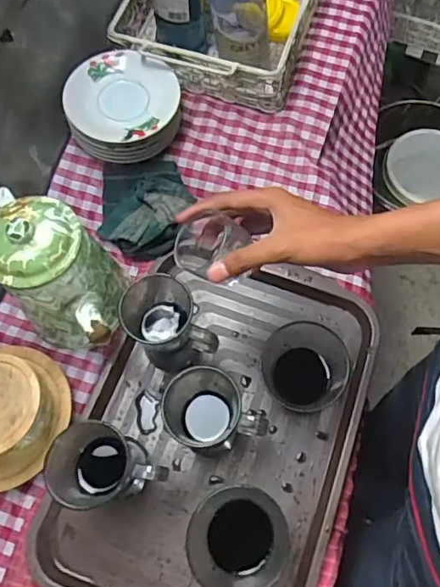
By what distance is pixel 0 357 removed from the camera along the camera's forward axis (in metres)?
0.60

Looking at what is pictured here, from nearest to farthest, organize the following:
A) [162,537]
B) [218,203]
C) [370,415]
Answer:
[218,203]
[162,537]
[370,415]

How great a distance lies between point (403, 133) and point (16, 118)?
3.197 feet

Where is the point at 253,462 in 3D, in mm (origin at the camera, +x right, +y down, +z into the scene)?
(42, 193, 656)

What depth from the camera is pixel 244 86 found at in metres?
0.74

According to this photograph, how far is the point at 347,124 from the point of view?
2.642ft

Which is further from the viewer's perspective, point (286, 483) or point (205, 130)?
point (205, 130)

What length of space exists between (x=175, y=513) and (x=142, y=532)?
0.132 feet

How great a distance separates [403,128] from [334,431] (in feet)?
3.06

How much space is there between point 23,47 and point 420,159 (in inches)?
41.42

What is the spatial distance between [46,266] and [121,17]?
1.543 ft

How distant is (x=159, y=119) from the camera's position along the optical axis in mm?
697

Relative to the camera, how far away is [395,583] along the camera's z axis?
57.9 cm

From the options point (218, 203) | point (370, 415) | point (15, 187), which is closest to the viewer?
point (218, 203)

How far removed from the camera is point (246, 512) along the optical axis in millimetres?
587

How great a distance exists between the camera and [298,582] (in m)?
0.61

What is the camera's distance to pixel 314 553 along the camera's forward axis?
0.62 metres

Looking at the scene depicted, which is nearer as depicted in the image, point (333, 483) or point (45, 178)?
point (333, 483)

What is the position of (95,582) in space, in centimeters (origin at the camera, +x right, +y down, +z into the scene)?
(-12.8, 29.9, 62.2)

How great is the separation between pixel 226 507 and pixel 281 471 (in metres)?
0.09

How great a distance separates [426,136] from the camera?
4.294ft

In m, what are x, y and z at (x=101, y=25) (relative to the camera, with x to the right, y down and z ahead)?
(-0.167, -0.380, 0.751)
